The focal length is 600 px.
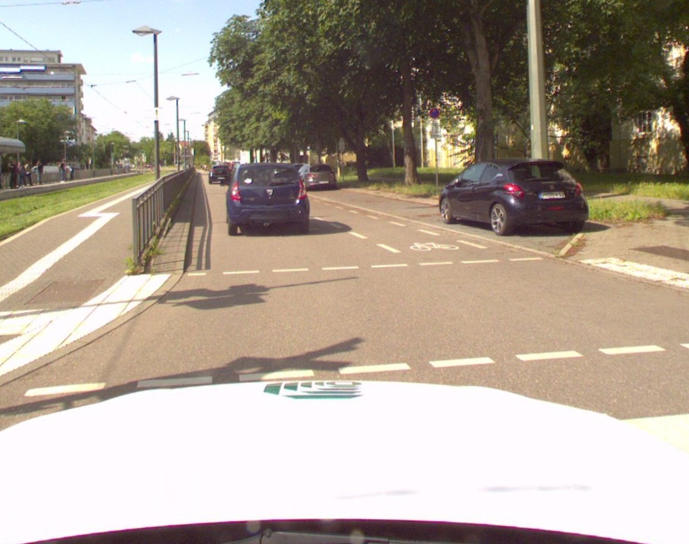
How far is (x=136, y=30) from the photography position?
1345 centimetres

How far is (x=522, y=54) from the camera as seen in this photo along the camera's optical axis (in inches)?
896

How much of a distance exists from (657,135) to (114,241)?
1454 inches

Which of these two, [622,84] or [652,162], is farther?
[652,162]

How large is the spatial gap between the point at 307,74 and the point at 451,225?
14679 mm

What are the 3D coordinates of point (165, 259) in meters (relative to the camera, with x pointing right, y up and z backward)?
(-2.61, 0.18, -8.69)

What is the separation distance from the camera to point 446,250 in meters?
9.78

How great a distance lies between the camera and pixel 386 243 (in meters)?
10.7

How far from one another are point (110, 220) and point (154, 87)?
11.0 ft

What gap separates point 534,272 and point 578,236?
11.0ft

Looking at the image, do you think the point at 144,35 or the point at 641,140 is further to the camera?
the point at 641,140

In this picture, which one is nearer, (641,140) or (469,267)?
(469,267)

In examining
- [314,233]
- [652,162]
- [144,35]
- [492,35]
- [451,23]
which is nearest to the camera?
[314,233]

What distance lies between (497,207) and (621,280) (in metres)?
4.36

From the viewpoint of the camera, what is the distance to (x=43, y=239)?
422 inches

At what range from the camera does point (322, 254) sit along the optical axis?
9.59 metres

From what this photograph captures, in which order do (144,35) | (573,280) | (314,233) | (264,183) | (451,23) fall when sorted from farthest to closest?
(451,23) → (144,35) → (314,233) → (264,183) → (573,280)

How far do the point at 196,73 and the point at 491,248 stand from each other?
3774 centimetres

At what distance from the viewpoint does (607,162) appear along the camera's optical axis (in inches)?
1702

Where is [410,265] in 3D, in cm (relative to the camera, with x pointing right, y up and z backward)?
(90, 12, -859)

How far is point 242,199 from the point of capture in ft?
37.6

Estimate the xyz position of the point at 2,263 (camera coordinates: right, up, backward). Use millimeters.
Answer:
(-5035, 117, -8646)

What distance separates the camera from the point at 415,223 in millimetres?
14416
